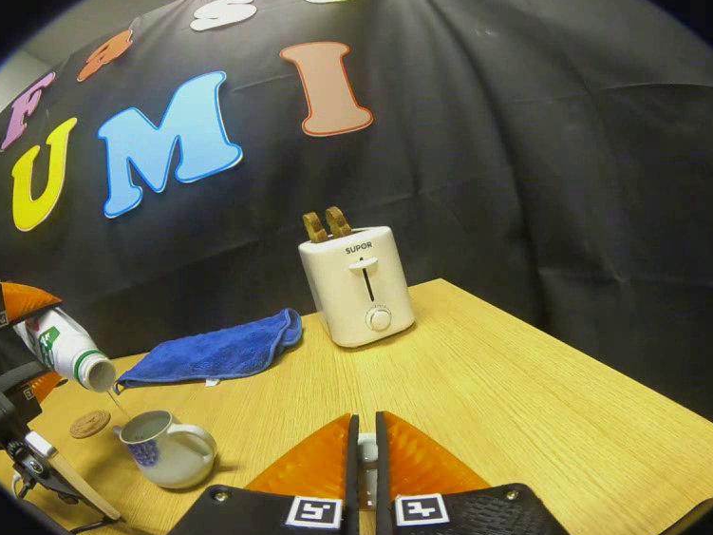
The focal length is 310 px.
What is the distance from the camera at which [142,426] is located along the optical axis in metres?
0.188

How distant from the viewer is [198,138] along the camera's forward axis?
0.560 m

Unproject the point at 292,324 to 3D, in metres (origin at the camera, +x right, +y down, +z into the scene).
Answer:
(-0.114, 0.115, 0.528)

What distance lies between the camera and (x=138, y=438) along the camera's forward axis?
171 millimetres

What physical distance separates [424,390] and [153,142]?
76.6 cm

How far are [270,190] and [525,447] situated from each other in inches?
25.35

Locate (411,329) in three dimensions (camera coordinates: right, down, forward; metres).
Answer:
(0.082, 0.103, 0.435)

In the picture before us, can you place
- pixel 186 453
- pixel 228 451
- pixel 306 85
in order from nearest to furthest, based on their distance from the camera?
pixel 186 453 → pixel 228 451 → pixel 306 85

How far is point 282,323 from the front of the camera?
506 millimetres

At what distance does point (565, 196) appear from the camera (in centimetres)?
44.1

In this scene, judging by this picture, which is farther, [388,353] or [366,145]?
[366,145]

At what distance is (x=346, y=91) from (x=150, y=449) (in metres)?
0.807

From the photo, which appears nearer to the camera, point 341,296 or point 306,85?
point 341,296

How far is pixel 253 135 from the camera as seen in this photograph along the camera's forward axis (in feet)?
1.928

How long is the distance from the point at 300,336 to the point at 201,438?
0.317 metres

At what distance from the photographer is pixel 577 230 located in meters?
0.433

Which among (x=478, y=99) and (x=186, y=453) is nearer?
(x=186, y=453)

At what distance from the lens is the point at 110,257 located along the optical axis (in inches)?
21.87

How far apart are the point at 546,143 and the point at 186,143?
741 mm

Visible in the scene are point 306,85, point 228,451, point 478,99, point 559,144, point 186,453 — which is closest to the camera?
point 186,453

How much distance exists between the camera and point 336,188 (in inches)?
25.71

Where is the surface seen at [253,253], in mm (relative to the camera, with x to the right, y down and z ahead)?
(-220, -37, 628)

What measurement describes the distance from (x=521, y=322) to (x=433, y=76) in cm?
67.3
